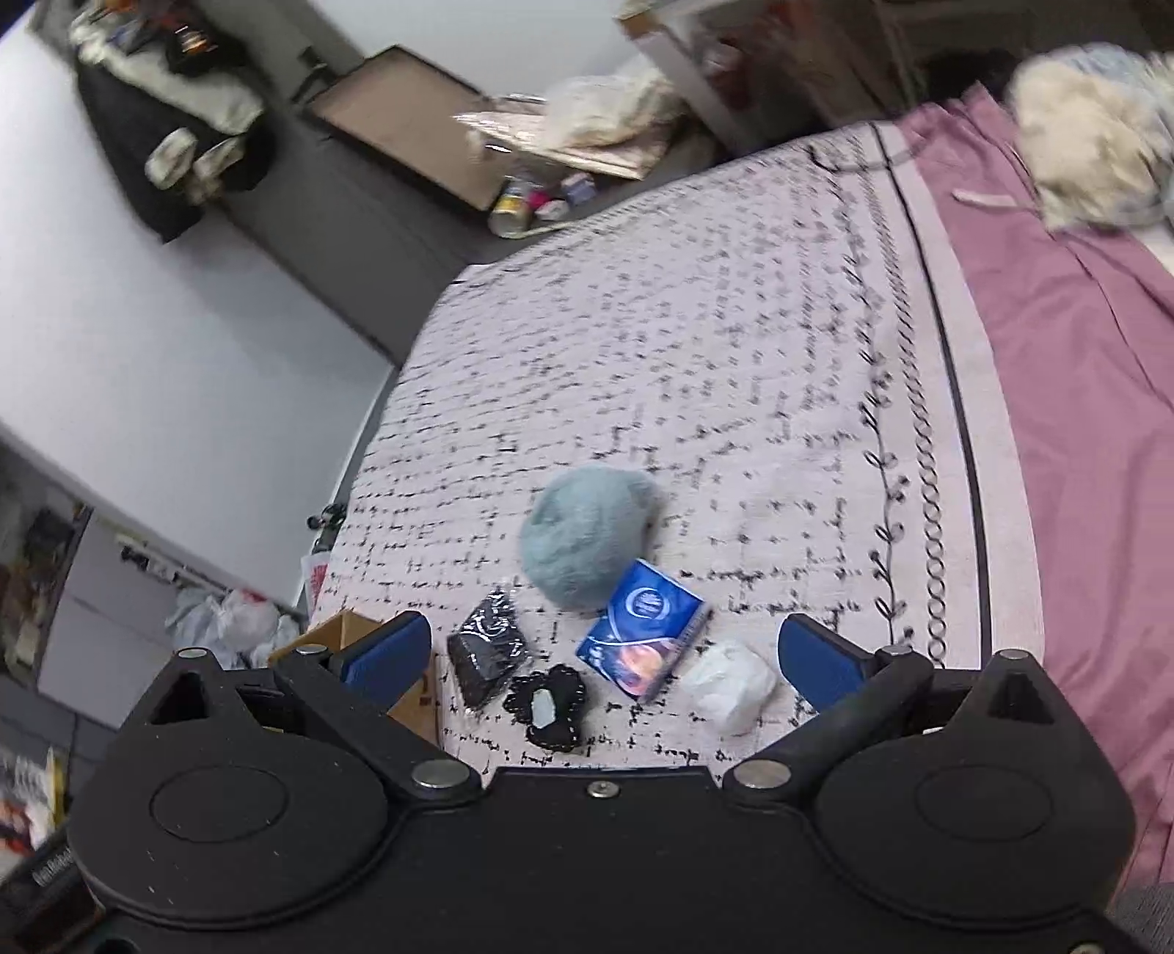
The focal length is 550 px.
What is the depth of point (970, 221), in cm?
34.4
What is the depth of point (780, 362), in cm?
36.8
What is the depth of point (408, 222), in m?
1.26
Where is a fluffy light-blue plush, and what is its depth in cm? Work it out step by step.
Position in the image: (585, 528)
Endpoints: (548, 598), (621, 471)
Span in pixels = sqrt((621 - 548)**2 + (598 - 471)**2) = 146 px
Actual span ~ 9.2 cm
Distance = focal length * actual span / span in pixels = 550 * 9.2 / 146 = 34.7 cm
